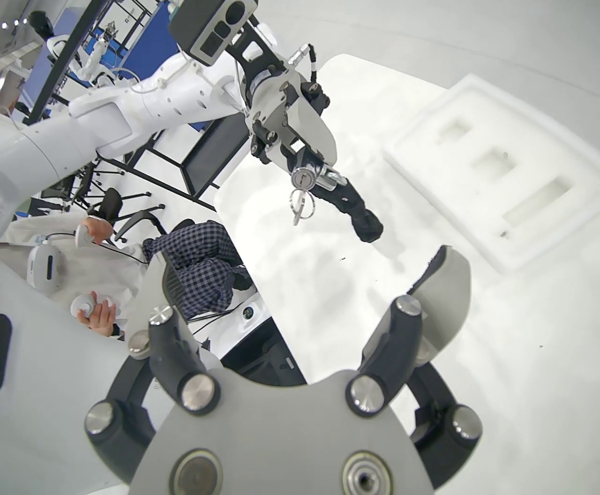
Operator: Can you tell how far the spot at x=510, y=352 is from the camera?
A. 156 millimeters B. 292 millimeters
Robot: B
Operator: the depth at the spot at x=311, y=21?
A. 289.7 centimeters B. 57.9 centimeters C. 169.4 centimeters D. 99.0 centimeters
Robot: C
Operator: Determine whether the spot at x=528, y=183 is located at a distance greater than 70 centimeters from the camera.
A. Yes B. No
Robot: B
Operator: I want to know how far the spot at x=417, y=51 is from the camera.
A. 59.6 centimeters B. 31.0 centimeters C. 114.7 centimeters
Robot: C
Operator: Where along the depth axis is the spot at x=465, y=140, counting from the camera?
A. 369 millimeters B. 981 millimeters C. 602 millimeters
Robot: A
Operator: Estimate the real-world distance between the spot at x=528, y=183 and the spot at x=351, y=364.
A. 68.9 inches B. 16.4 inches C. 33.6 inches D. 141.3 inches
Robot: B
